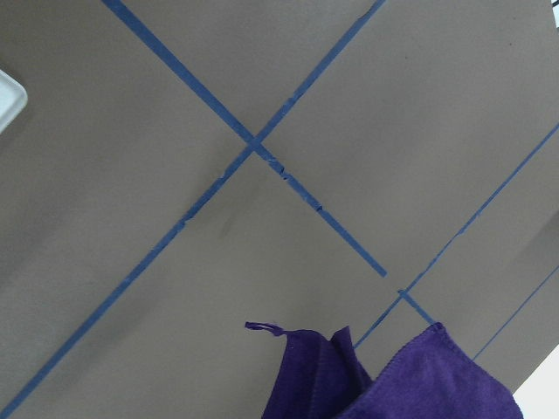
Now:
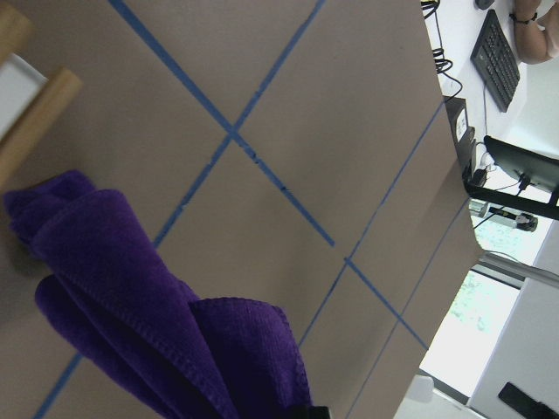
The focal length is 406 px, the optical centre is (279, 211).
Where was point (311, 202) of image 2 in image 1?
[357, 227]
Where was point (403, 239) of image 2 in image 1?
[487, 276]
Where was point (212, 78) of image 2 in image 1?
[229, 81]
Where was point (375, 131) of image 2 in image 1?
[458, 149]
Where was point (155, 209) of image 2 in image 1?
[151, 222]
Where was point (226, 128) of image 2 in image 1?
[246, 139]
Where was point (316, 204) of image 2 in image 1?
[364, 229]
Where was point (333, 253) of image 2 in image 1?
[383, 284]
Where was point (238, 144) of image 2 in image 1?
[261, 157]
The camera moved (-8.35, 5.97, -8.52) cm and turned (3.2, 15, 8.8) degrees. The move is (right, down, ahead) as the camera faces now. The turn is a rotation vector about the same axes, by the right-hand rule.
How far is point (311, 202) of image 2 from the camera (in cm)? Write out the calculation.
Same point in image 1: (357, 227)
Lens distortion: small
Without the rotation = (357, 227) rotated by (-3.2, -15, -8.8) degrees = (253, 246)
Shift in x = 253 - 311 = -58 px
Pixels from centre = 253 - 279 = -26 px
Depth = (focal length * move right - pixels from centre * move ahead) / shift = (406 * (-8.35) - (-26) * (-8.52)) / (-58) = (-3390.1 - 221.52) / (-58) = -3611.62 / (-58) = 62.3 cm
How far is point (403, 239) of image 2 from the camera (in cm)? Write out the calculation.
Same point in image 1: (487, 276)
Lens distortion: small
Without the rotation = (487, 276) rotated by (-3.2, -15, -8.8) degrees = (376, 270)
Shift in y = 270 - 239 = 31 px
Pixels from centre = 270 - 211 = 59 px
Depth = (focal length * move down - pixels from centre * move ahead) / shift = (406 * 5.97 - 59 * (-8.52)) / 31 = (2423.82 - (-502.68)) / 31 = 2926.5 / 31 = 94.4 cm
